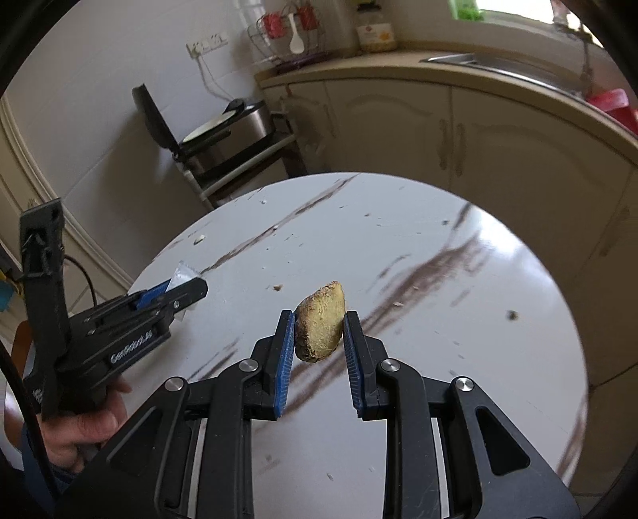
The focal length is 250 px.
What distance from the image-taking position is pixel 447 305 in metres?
0.170

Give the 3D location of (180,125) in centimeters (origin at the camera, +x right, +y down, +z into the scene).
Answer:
(-56.5, -55.7, 81.4)

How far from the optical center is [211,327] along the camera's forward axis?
0.222m

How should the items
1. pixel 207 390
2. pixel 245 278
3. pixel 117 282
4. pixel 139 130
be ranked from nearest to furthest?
pixel 207 390 → pixel 245 278 → pixel 139 130 → pixel 117 282

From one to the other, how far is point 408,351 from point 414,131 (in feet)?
1.899

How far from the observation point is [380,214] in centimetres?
25.5

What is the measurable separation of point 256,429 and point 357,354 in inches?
5.05

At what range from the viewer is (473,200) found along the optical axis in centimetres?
53.3

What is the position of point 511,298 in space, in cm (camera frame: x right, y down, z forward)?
(15.9, 3.3, 15.1)

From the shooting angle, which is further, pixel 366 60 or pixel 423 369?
pixel 366 60

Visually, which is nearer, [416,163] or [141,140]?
[416,163]

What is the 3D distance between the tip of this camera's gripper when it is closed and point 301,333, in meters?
0.022

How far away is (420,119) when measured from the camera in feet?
1.637

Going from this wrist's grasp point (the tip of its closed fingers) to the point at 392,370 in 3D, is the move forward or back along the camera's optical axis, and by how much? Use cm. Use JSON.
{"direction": "back", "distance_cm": 5.6}

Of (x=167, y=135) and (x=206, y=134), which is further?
(x=206, y=134)

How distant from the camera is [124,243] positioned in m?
0.894

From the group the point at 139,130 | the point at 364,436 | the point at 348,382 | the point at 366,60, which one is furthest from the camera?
the point at 139,130

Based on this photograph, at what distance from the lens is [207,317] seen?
0.231 meters

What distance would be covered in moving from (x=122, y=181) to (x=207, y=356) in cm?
100.8

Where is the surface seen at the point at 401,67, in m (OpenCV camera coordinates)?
(0.200, -0.442, 0.420)

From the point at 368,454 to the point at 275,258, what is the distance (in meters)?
0.201

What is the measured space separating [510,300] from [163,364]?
33.2 cm

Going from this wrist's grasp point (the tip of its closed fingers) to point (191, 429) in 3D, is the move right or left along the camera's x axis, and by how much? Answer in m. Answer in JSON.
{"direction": "left", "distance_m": 0.041}

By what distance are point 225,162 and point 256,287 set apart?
67.5cm

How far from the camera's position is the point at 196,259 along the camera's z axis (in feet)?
0.981

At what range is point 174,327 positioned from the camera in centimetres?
23.5

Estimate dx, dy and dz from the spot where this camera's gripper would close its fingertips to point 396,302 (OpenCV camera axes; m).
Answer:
(0.063, -0.002, 0.057)
